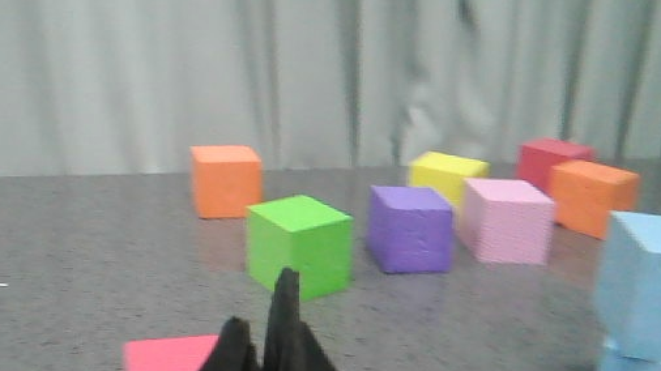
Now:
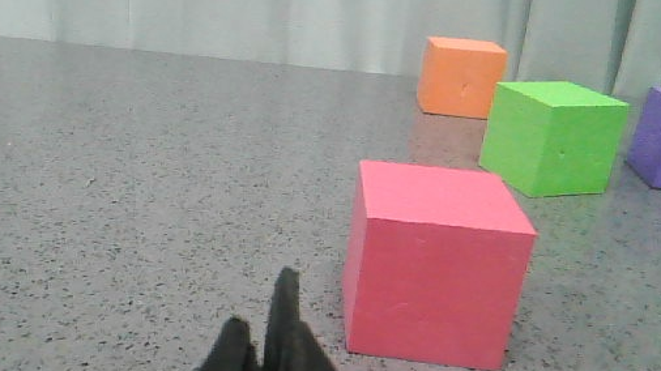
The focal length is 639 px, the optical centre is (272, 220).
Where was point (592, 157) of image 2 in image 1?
[332, 263]
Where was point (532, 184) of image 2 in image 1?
hidden
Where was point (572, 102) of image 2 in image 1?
[308, 224]
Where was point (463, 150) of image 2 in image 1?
[234, 260]
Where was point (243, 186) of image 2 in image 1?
[28, 352]
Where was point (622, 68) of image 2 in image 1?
[360, 144]
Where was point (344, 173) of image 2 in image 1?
[127, 312]
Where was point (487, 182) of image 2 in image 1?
hidden
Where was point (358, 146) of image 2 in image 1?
[140, 275]
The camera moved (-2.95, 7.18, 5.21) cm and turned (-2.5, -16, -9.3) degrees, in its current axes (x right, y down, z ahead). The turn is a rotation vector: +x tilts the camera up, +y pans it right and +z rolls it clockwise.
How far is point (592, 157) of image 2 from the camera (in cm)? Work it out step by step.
Match in image 1: (332, 263)
Lens distortion: small
With the camera's turn undone = (332, 263) rotated by (2.5, 16, 9.3) degrees = (515, 262)
Disparity in y = 262 − 157 = 105 px
Pixels from centre = 262 − 220 = 42 px
Depth = (focal length × move down − pixels from centre × move ahead) ÷ disparity = (639 × 7.18 − 42 × 5.21) ÷ 105 = (4588.02 − 218.82) ÷ 105 = 4369.2 ÷ 105 = 41.6 cm
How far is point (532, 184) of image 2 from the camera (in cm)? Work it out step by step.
Match in image 1: hidden, so can't triangulate
Depth by eye ≈ 41.9 cm
